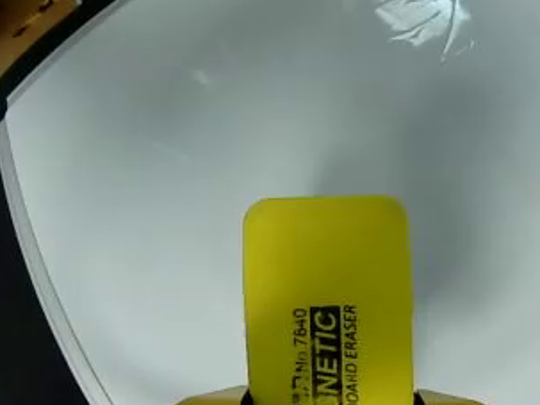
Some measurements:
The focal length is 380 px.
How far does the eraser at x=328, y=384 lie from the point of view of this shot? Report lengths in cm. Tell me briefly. Maybe 8.7cm.
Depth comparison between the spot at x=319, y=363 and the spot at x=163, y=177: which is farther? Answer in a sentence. The more distant is the spot at x=163, y=177.
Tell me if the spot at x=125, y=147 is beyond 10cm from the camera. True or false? true
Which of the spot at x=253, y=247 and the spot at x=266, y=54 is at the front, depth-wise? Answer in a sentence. I'd say the spot at x=253, y=247.
